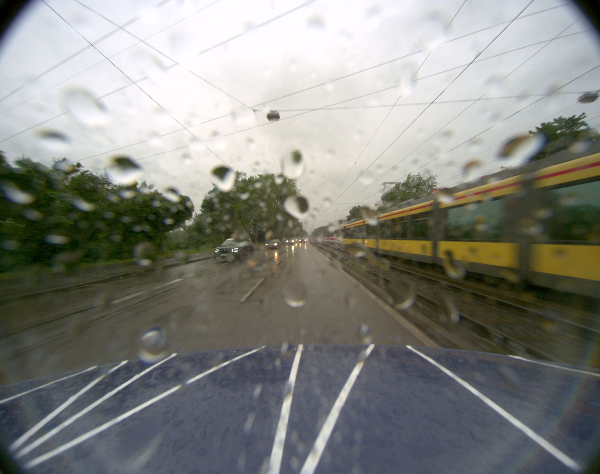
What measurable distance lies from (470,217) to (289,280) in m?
6.52

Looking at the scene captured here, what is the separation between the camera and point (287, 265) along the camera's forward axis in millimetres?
12498

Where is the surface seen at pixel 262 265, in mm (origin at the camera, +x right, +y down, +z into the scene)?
(-2380, 1592, 13020)

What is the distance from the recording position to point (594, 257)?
152 inches

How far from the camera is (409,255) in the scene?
34.5 feet

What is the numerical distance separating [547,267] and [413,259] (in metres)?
5.61

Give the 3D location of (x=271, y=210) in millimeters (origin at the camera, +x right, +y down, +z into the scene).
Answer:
(-5370, -5103, 37725)

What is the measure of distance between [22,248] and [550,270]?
2587 centimetres

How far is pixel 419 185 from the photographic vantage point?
144 ft

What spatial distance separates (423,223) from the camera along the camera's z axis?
9.38 metres

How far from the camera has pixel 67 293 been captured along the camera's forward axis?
715 cm

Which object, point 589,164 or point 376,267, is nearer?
point 589,164

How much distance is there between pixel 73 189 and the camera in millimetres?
13305

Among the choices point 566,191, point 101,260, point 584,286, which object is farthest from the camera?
point 101,260

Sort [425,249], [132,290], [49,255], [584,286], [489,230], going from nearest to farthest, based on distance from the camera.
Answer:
1. [584,286]
2. [489,230]
3. [132,290]
4. [425,249]
5. [49,255]

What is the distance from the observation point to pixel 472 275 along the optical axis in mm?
6689

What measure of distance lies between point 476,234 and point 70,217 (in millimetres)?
20520

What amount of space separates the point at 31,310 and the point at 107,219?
11635 millimetres

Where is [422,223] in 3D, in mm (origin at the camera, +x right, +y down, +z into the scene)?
(5400, -710, 9404)

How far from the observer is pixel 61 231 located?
10251 millimetres

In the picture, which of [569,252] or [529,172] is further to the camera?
[529,172]

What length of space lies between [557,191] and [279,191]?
1709 inches

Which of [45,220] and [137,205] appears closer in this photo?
[45,220]
